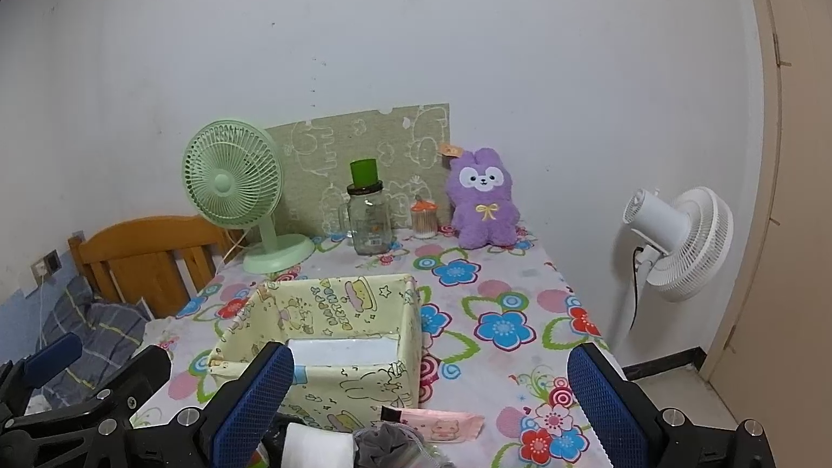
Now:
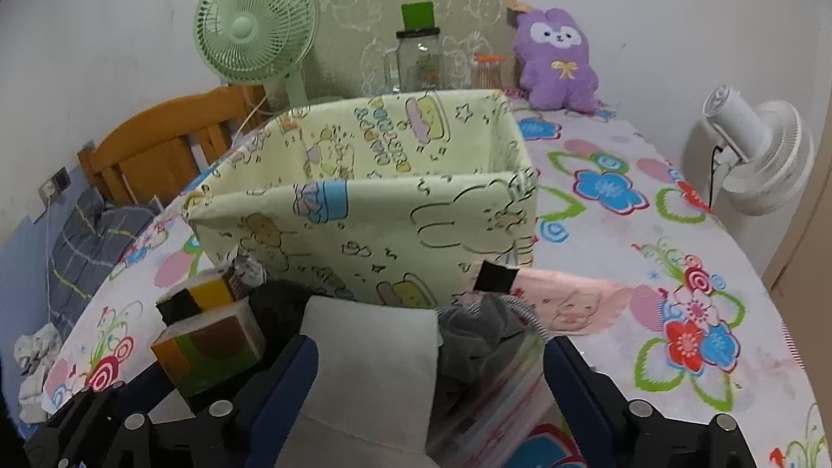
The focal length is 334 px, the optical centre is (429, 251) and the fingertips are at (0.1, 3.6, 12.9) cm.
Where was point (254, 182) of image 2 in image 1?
[247, 341]
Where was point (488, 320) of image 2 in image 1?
[383, 438]
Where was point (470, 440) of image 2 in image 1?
out of view
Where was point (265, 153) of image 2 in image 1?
[251, 319]
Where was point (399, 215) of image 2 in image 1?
[333, 384]
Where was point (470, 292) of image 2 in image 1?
[379, 420]
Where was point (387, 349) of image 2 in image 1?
[328, 453]
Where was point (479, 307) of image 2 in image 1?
[379, 430]
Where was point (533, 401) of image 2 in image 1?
out of view
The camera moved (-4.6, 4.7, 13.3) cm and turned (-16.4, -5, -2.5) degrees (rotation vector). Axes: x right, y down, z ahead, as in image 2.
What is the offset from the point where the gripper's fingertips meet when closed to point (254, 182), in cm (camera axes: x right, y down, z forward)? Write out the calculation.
Same point in image 1: (247, 341)
Lens distortion: too large to triangulate
Depth: about 22.4 cm
Right of the camera: about -13.2 cm
Down from the camera: about -5.2 cm
From the fingertips = (right, down, depth) - fingertips = (-13.2, -5.2, 22.4) - (0.1, 3.6, 12.9) = (-13.3, -8.8, 9.5) cm
Would the fingertips close on that exact spot? no
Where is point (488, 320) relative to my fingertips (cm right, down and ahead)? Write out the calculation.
Same point in image 1: (383, 438)
Lens distortion: too large to triangulate
Depth: about 14.1 cm
Right of the camera = (x - centre x) * depth / focal length = (488 - 429) * 14.1 / 334 = 2.5 cm
Down from the camera = (y - centre y) * depth / focal length = (320 - 251) * 14.1 / 334 = 2.9 cm
From the fingertips = (right, down, depth) - fingertips = (2.5, 2.9, 14.1) - (0.1, 3.6, 12.9) = (2.4, -0.7, 1.2) cm
Would the fingertips close on that exact spot? maybe
